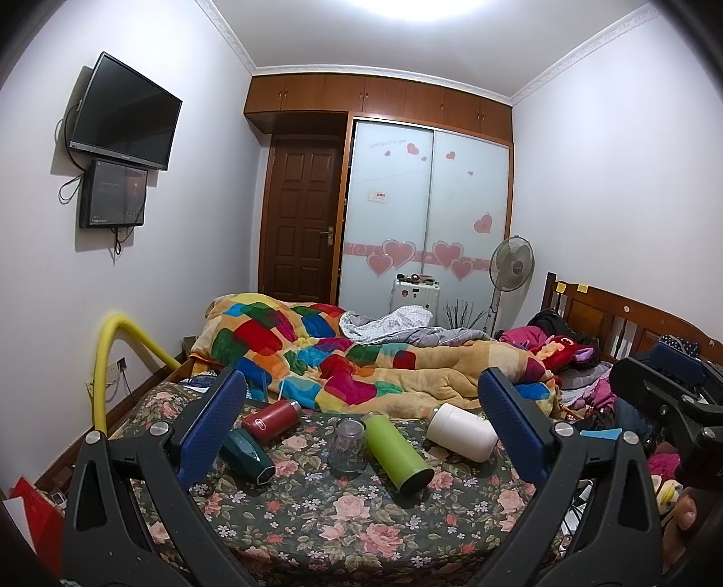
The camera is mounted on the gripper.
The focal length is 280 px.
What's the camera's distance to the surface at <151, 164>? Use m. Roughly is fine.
1.00 m

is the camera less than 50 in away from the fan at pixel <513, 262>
Nope

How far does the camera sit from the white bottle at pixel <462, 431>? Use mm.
436 mm

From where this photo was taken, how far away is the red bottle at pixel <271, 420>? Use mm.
461 mm

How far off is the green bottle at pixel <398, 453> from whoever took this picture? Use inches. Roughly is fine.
16 in

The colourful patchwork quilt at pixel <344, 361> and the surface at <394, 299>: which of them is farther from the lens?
The surface at <394, 299>

